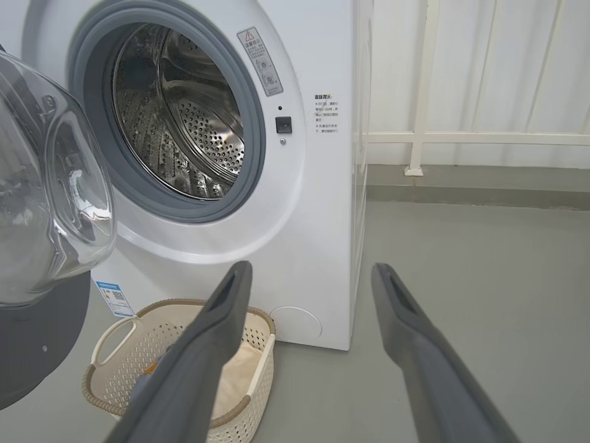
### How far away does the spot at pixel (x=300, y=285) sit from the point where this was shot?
around 518 mm

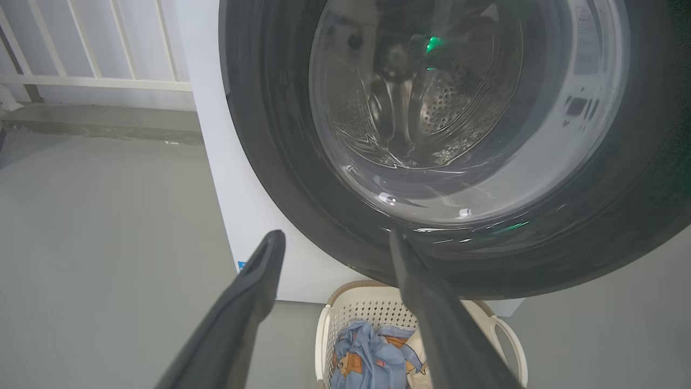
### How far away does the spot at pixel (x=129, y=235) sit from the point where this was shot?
around 686 mm

